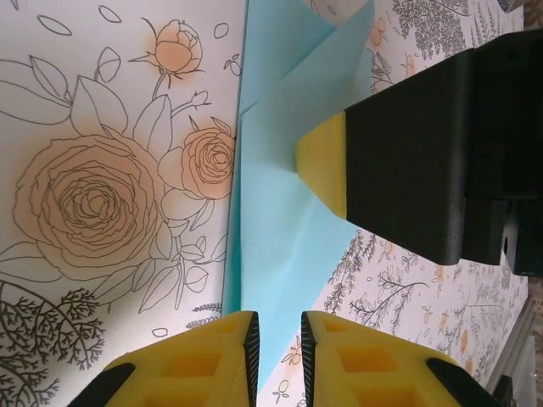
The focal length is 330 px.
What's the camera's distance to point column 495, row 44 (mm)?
86 mm
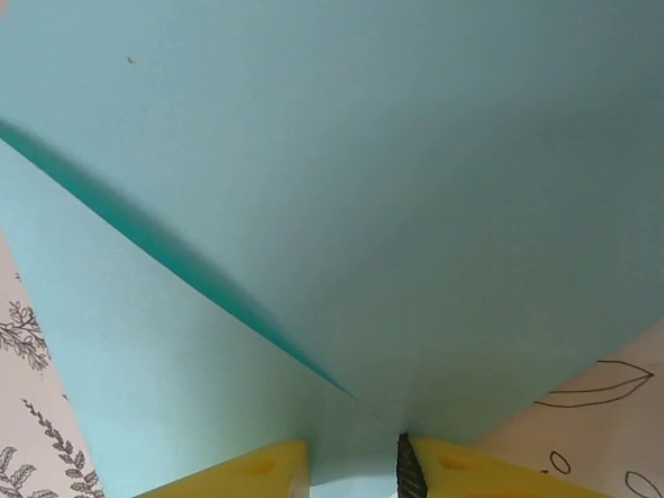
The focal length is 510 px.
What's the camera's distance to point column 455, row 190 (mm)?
82 mm
